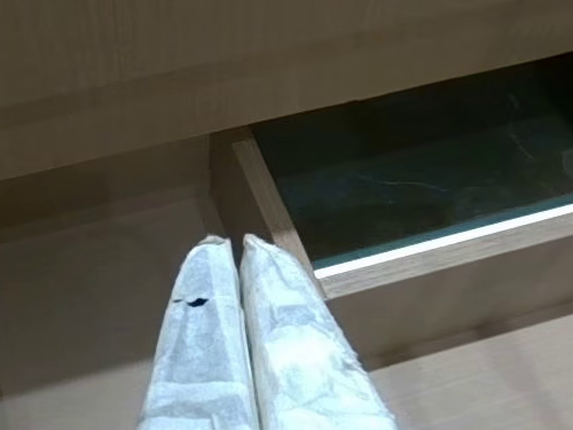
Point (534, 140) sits 33.8 inches from the camera.
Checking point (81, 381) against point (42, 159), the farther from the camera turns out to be point (81, 381).
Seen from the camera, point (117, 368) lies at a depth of 23.3 inches.
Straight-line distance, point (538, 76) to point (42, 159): 24.3 inches.
